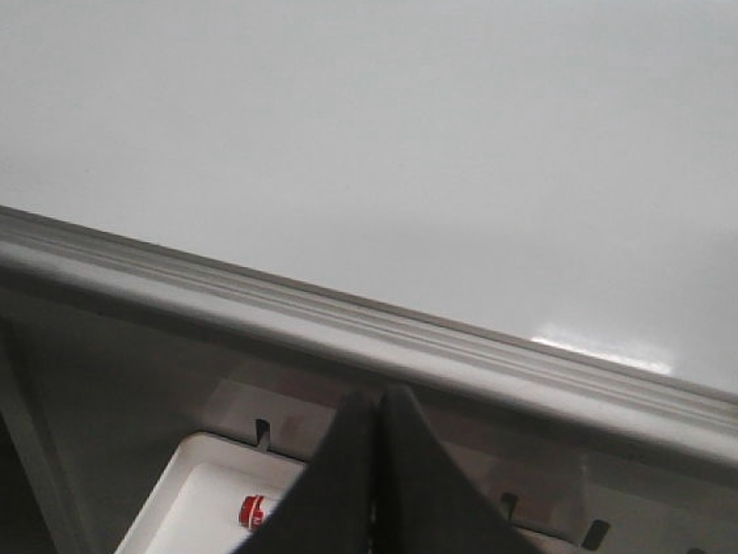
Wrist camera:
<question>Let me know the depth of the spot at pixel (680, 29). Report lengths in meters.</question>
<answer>0.199 meters</answer>
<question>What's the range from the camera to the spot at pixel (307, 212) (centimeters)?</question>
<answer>21.0 centimeters</answer>
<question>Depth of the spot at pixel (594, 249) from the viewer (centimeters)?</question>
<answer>19.7 centimeters</answer>
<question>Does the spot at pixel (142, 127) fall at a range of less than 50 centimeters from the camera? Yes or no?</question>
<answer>Yes</answer>
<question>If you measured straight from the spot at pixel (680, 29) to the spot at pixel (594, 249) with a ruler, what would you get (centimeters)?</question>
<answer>7.4 centimeters</answer>
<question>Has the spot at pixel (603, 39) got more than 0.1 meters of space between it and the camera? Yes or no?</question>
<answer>Yes</answer>
